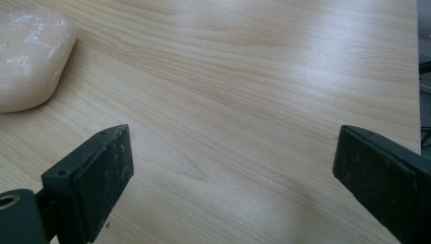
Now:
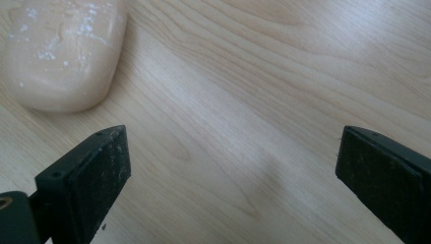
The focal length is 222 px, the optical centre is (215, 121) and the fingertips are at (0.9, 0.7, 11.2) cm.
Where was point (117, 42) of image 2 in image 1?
[62, 49]
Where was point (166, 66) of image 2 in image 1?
[113, 70]
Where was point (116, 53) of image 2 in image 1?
[62, 57]
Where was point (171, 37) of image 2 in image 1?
[117, 50]
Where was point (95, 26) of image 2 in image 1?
[41, 37]
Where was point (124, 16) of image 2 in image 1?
[72, 34]
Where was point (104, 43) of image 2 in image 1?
[48, 47]
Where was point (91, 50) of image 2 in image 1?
[35, 51]
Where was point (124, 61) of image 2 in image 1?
[73, 71]
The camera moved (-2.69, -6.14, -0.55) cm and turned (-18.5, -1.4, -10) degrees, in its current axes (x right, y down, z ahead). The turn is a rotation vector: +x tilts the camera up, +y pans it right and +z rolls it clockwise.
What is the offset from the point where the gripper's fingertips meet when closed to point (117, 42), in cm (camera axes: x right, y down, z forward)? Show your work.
Match in image 1: (62, 49)
Lens distortion: small
Corrected for the turn = (62, 49) rotated by (18.5, 1.4, 10) degrees = (64, -73)
Shift in y = -73 − 42 = -115 px
Pixels from centre = -73 − 121 = -194 px
Depth = (focal length × move down − pixels from centre × move ahead) ÷ shift = (222 × (-6.14) − (-194) × (-0.55)) ÷ (-115) = (-1363.08 − 106.7) ÷ (-115) = -1469.78 ÷ (-115) = 12.8 cm
Right of the camera = (x − centre x) × depth ÷ focal length = (117 − 215) × 12.8 ÷ 222 = -5.7 cm
Down from the camera = (y − centre y) × depth ÷ focal length = (42 − 121) × 12.8 ÷ 222 = -4.6 cm
From the fingertips = (right, down, depth) − fingertips = (-5.7, -4.6, 12.8) − (0.9, 0.7, 11.2) = (-6.6, -5.3, 1.6) cm
If I closed now, would that point be between the fingertips? no
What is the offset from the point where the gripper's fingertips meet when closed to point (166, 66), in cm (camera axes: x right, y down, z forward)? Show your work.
Match in image 1: (113, 70)
Lens distortion: small
Corrected for the turn = (113, 70) rotated by (18.5, 1.4, 10) degrees = (123, -34)
Shift in y = -34 − 66 = -100 px
Pixels from centre = -34 − 121 = -155 px
Depth = (focal length × move down − pixels from centre × move ahead) ÷ shift = (222 × (-6.14) − (-155) × (-0.55)) ÷ (-100) = (-1363.08 − 85.25) ÷ (-100) = -1448.33 ÷ (-100) = 14.5 cm
Right of the camera = (x − centre x) × depth ÷ focal length = (166 − 215) × 14.5 ÷ 222 = -3.2 cm
Down from the camera = (y − centre y) × depth ÷ focal length = (66 − 121) × 14.5 ÷ 222 = -3.6 cm
From the fingertips = (right, down, depth) − fingertips = (-3.2, -3.6, 14.5) − (0.9, 0.7, 11.2) = (-4.1, -4.3, 3.3) cm
If I closed now, would that point be between the fingertips? no
